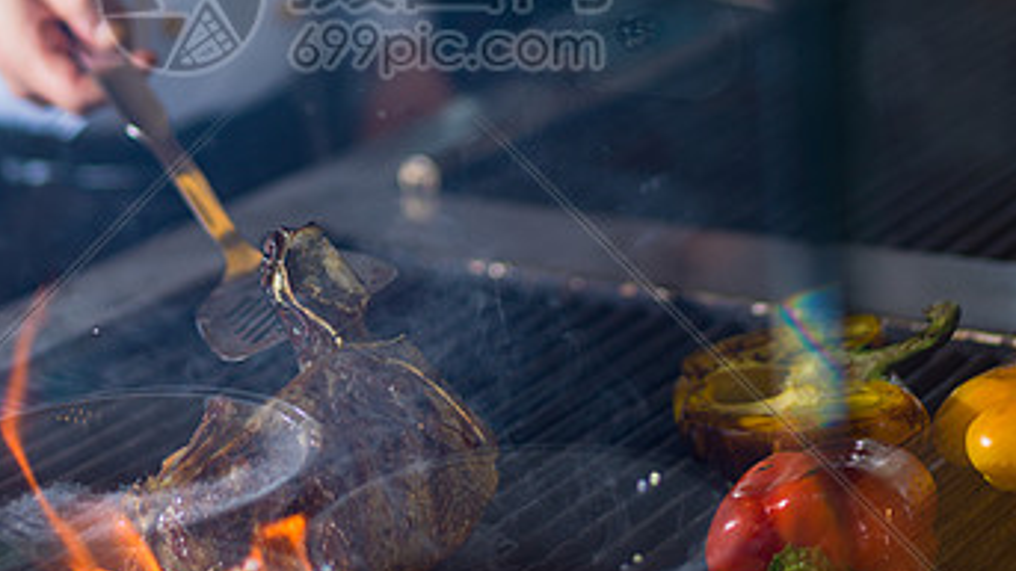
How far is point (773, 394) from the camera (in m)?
0.897
